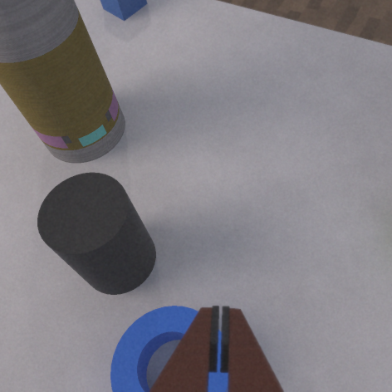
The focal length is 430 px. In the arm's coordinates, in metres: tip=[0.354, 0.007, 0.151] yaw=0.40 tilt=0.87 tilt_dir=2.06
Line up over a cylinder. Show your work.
Cylinder: pixel (97, 233)
Where the gripper would land if lowered straight down: (239, 373)
Gap right in the picture: about -0.063 m
Gap up in the picture: about 0.051 m
Picture right, in the arm's axes = (cos(yaw), sin(yaw)) = (cos(0.40), sin(0.40)) = (0.921, 0.389)
Picture up, in the arm's axes = (-sin(yaw), cos(yaw)) = (-0.389, 0.921)
Move = gap right * picture right + gap up * picture up = -0.063 * (0.921, 0.389) + 0.051 * (-0.389, 0.921) = (-0.078, 0.022) m
New position = tip + move = (0.354, 0.007) + (-0.078, 0.022) = (0.276, 0.029) m
Length of the move = sqrt((-0.078)^2 + 0.022^2) = 0.081 m
Already lined up (within 0.02 m)? 0.081 >= 0.02, so no
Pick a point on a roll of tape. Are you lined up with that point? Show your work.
Roll of tape: pixel (149, 342)
Where the gripper would land if lowered straight down: (239, 373)
Gap right in the picture: about -0.044 m
Gap up in the picture: about 0.011 m
Picture right, in the arm's axes = (cos(yaw), sin(yaw)) = (cos(0.40), sin(0.40)) = (0.921, 0.389)
Picture up, in the arm's axes = (-sin(yaw), cos(yaw)) = (-0.389, 0.921)
Move = gap right * picture right + gap up * picture up = -0.044 * (0.921, 0.389) + 0.011 * (-0.389, 0.921) = (-0.045, -0.007) m
New position = tip + move = (0.354, 0.007) + (-0.045, -0.007) = (0.309, 0.000) m
Length of the move = sqrt((-0.045)^2 + (-0.007)^2) = 0.046 m
Lined up (within 0.02 m)? 0.046 >= 0.02, so no
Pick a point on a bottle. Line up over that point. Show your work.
Bottle: pixel (46, 68)
Where the gripper would land if lowered straight down: (239, 373)
Gap right in the picture: about -0.100 m
Gap up in the picture: about 0.137 m
Picture right, in the arm's axes = (cos(yaw), sin(yaw)) = (cos(0.40), sin(0.40)) = (0.921, 0.389)
Picture up, in the arm's axes = (-sin(yaw), cos(yaw)) = (-0.389, 0.921)
Move = gap right * picture right + gap up * picture up = -0.100 * (0.921, 0.389) + 0.137 * (-0.389, 0.921) = (-0.145, 0.087) m
New position = tip + move = (0.354, 0.007) + (-0.145, 0.087) = (0.209, 0.094) m
Length of the move = sqrt((-0.145)^2 + 0.087^2) = 0.169 m
Already lined up (within 0.02 m)? 0.169 >= 0.02, so no
